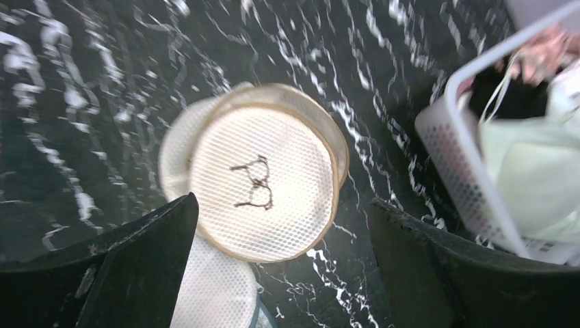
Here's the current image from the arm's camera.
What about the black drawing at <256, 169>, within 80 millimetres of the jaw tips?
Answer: No
